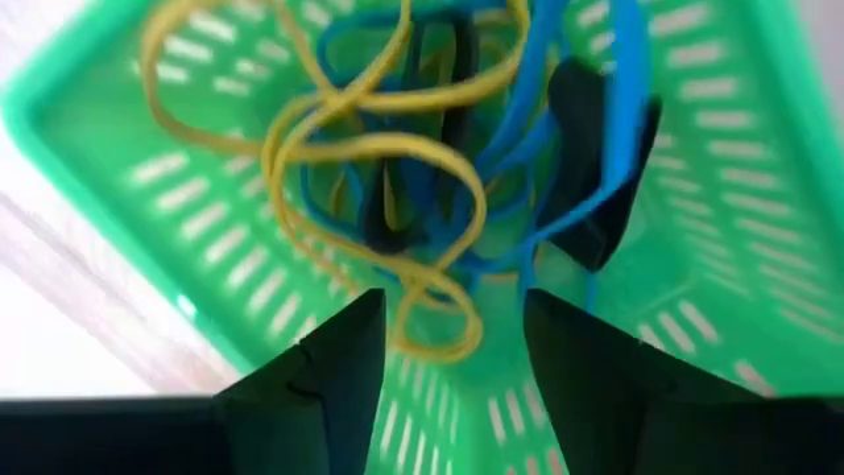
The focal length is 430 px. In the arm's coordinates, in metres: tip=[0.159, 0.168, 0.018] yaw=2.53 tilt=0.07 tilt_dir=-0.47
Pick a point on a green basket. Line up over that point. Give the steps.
Green basket: at (719, 281)
Going straight down, the gripper lands at: (460, 290)
Error right in the picture ≈ 0.074 m
Error up in the picture ≈ 0.001 m
Picture right, in the arm's axes = (cos(yaw), sin(yaw)) = (cos(2.53), sin(2.53)) = (-0.819, 0.574)
Picture up, in the arm's axes = (-sin(yaw), cos(yaw)) = (-0.574, -0.819)
Move = error right · picture right + error up · picture up = 0.074 · (-0.819, 0.574) + 0.001 · (-0.574, -0.819) = (-0.061, 0.042) m
Target = tip + move = (0.159, 0.168) + (-0.061, 0.042) = (0.098, 0.210) m
Length of the move = √((-0.061)² + 0.042²) = 0.074 m
Lined up to begin with (within 0.02 m)? 0.074 ≥ 0.02, so no
